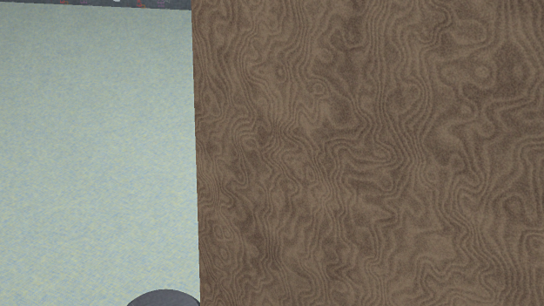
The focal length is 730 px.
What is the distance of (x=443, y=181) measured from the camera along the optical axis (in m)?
0.332

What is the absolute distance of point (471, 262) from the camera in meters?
0.338

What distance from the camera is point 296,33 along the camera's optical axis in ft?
1.186

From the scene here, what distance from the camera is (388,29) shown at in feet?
1.062

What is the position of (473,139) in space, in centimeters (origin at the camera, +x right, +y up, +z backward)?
(8.6, 0.6, -31.4)

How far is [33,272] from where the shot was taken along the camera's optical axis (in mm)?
1815

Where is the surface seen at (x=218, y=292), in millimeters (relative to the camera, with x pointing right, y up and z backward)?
(-36, -94, -491)

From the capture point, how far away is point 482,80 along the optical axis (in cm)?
30.1

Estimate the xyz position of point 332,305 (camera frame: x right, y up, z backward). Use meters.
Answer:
(0.035, -0.086, -0.415)

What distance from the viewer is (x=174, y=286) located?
178.2 centimetres

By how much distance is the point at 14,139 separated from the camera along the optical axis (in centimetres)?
241.4

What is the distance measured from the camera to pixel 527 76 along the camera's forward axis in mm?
287
